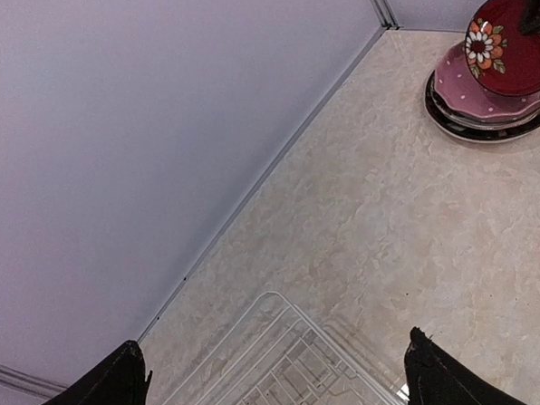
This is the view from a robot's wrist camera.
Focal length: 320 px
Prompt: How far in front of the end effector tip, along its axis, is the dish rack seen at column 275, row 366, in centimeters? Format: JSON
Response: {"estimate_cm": 19.2}

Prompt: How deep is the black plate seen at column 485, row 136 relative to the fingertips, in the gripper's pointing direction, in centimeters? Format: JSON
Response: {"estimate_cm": 28.3}

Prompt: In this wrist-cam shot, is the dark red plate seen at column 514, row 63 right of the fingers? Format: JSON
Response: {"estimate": true}

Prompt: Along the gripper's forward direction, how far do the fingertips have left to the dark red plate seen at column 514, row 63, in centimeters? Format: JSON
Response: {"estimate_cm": 27.4}

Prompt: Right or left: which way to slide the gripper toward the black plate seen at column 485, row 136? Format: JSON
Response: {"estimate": "right"}

